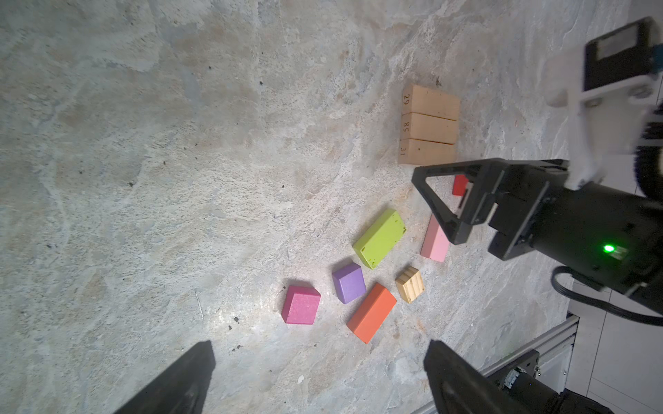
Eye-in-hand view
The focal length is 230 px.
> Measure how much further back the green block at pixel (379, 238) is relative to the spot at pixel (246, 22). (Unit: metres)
The gap is 0.073 meters.
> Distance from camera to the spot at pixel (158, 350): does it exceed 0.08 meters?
yes
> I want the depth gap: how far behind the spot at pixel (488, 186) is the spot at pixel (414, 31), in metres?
Approximately 0.060 meters.
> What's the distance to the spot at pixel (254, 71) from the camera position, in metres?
Depth: 0.185 meters.
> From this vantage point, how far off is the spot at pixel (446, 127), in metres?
0.268 meters from the camera.
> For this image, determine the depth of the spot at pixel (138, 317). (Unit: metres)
I'd say 0.177 meters.
